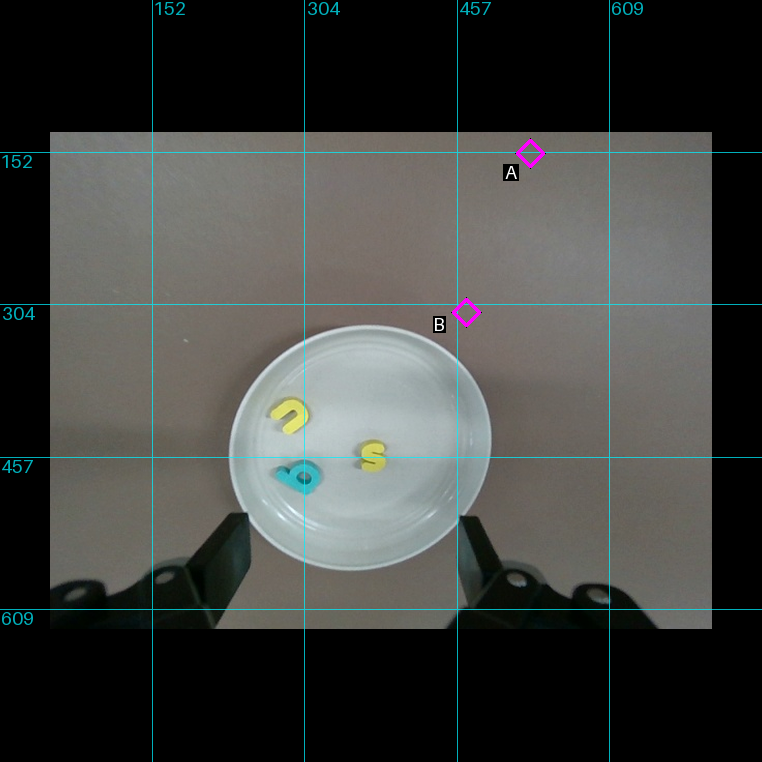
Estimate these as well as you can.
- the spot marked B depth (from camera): 32 cm
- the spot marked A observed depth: 30 cm
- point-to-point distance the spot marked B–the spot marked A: 13 cm
